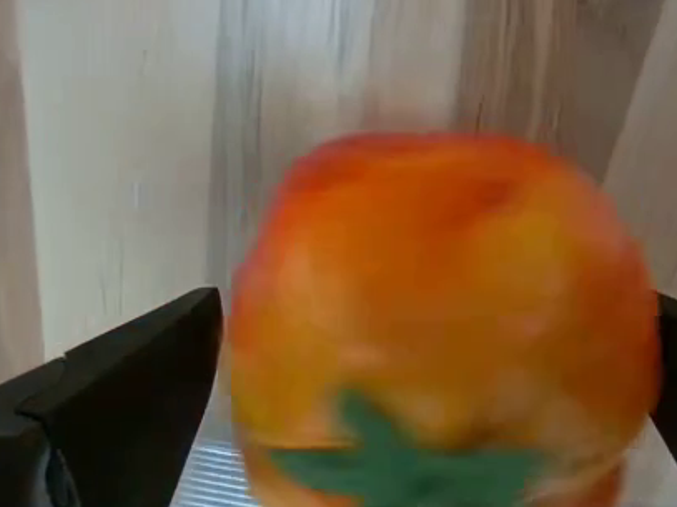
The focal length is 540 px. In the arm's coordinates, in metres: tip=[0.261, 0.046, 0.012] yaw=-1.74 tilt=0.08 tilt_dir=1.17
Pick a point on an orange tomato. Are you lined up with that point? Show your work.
Orange tomato: at (444, 318)
Spot straight below the gripper: (419, 315)
Error right in the picture ≈ 0.003 m
Error up in the picture ≈ 0.018 m
Picture right, in the arm's axes = (cos(yaw), sin(yaw)) = (cos(-1.74), sin(-1.74)) = (-0.168, -0.986)
Picture up, in the arm's axes = (-sin(yaw), cos(yaw)) = (0.986, -0.168)
Move = error right × picture right + error up × picture up = 0.003 × (-0.168, -0.986) + 0.018 × (0.986, -0.168) = (0.017, -0.006) m
Goal = tip + move = (0.261, 0.046) + (0.017, -0.006) = (0.278, 0.040) m
Distance to move = √(0.017² + (-0.006)²) = 0.018 m
Lined up (within 0.02 m)? 0.018 < 0.02, so yes
